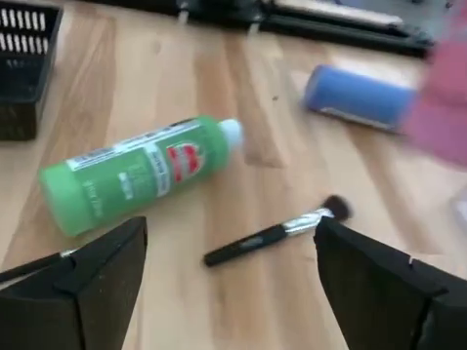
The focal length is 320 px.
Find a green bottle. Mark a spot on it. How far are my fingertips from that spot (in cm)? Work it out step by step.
Where the fingertips would meet: pixel (230, 230), depth ≈ 10.9 cm
Green bottle: pixel (136, 173), depth ≈ 21.2 cm
Ahead = object depth - fingertip depth = 21.2 - 10.9 = 10.3 cm
Right of the fingertips ≈ -5.3 cm
Down from the fingertips ≈ -2.1 cm
Total distance = √(ahead² + right² + down²) = √(10.3² + (-5.3)² + (-2.1)²) = 11.8 cm
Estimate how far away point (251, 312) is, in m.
0.21
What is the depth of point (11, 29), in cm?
32.1
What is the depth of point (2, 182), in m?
0.24
